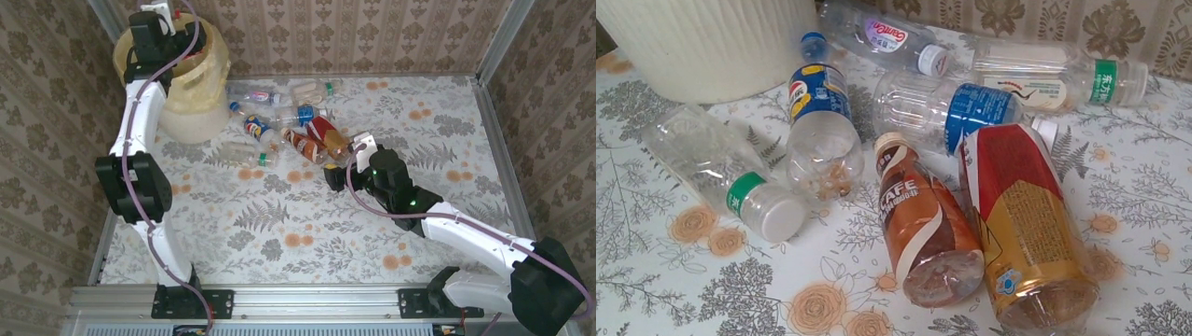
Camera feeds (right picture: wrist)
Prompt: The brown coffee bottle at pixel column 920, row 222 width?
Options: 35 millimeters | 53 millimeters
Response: 53 millimeters

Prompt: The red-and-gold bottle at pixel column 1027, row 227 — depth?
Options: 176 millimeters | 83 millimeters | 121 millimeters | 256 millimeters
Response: 256 millimeters

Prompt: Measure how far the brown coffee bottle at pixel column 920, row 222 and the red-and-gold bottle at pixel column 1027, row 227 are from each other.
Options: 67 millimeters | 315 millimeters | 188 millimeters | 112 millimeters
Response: 67 millimeters

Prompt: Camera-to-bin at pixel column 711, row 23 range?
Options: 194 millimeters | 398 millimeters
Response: 398 millimeters

